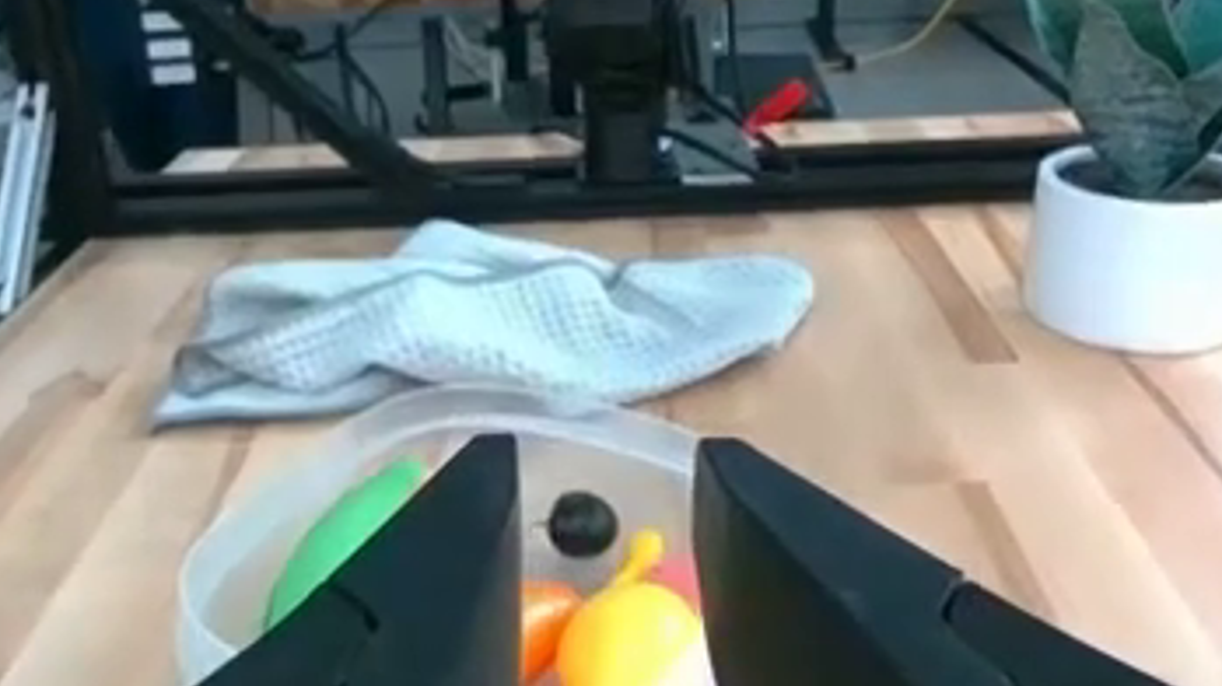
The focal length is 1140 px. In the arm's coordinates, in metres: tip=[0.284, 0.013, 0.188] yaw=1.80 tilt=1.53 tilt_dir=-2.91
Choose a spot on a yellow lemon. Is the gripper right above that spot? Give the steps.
Yellow lemon: pixel (632, 652)
Spot straight below the gripper: below the image
Offset right in the image ≈ 0.009 m
Offset up in the image ≈ 0.159 m
Image right, in the arm's axes = (cos(yaw), sin(yaw)) = (cos(1.80), sin(1.80)) = (-0.227, 0.974)
Image up, in the arm's axes = (-sin(yaw), cos(yaw)) = (-0.974, -0.227)
Move = offset right × image right + offset up × image up = 0.009 × (-0.227, 0.974) + 0.159 × (-0.974, -0.227) = (-0.157, -0.027) m
Goal = tip + move = (0.284, 0.013) + (-0.157, -0.027) = (0.127, -0.014) m
Distance to move = √((-0.157)² + (-0.027)²) = 0.159 m
Lined up (within 0.02 m)? 0.159 ≥ 0.02, so no
